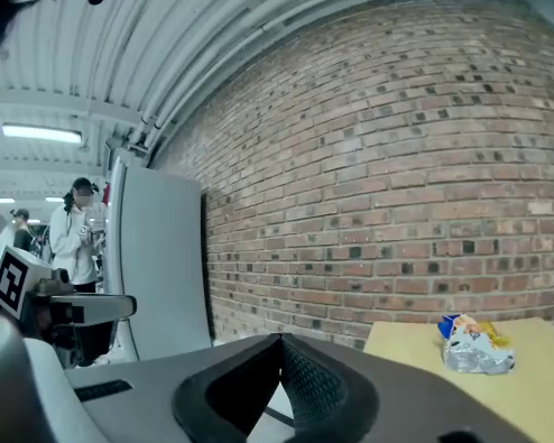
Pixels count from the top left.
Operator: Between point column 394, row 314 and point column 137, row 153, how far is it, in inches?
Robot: 131.8
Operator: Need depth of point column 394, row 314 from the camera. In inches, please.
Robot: 17.6
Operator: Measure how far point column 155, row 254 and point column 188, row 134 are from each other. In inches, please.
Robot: 53.7
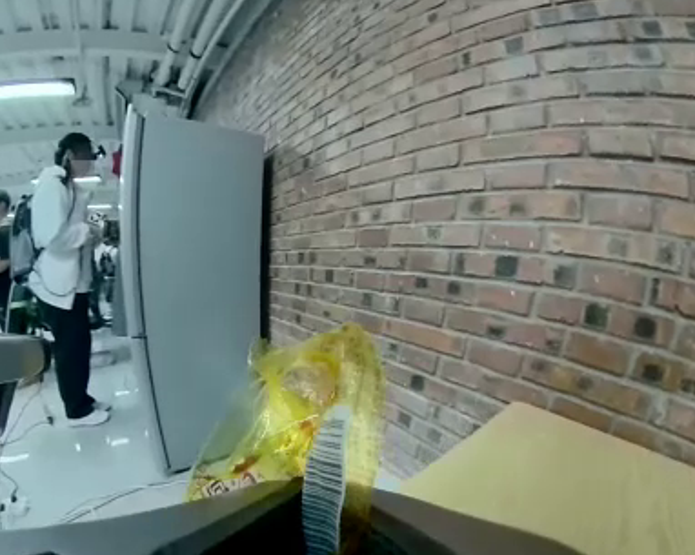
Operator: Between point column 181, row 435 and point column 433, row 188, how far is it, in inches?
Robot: 51.0
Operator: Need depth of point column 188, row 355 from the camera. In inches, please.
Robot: 37.7
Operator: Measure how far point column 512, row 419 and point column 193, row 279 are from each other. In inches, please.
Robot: 42.2
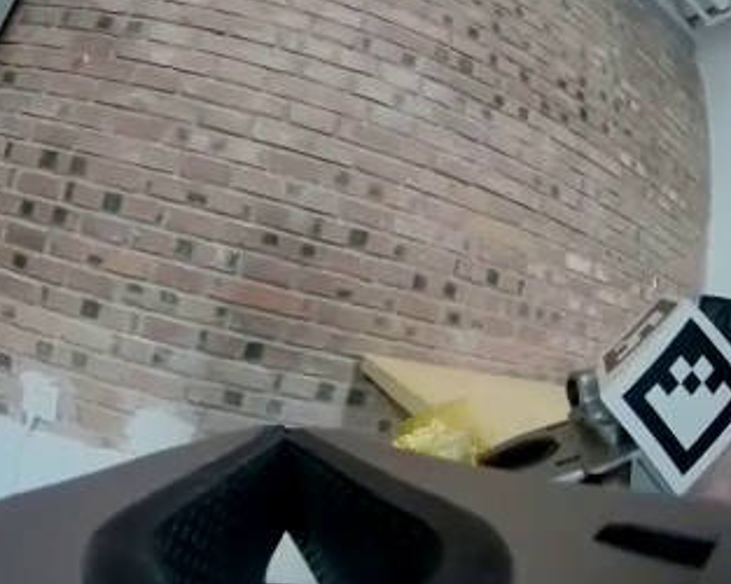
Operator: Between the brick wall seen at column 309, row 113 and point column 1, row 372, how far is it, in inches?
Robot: 36.7
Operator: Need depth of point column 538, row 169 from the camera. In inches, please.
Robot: 37.5
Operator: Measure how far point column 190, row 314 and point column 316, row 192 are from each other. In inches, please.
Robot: 14.9
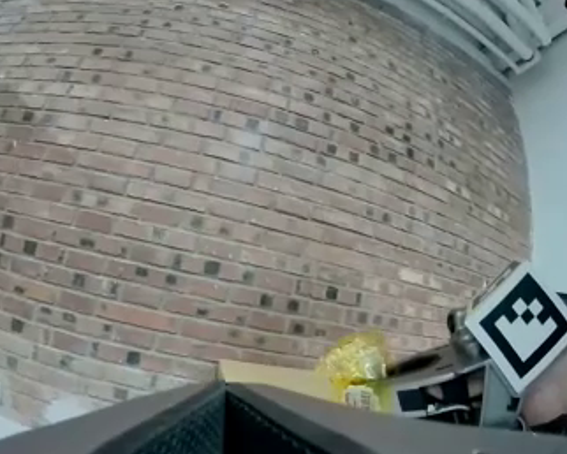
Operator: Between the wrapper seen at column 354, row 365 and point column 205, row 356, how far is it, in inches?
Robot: 22.0
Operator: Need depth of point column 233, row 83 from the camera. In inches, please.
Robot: 33.1
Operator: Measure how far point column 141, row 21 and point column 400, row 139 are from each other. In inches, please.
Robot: 42.5
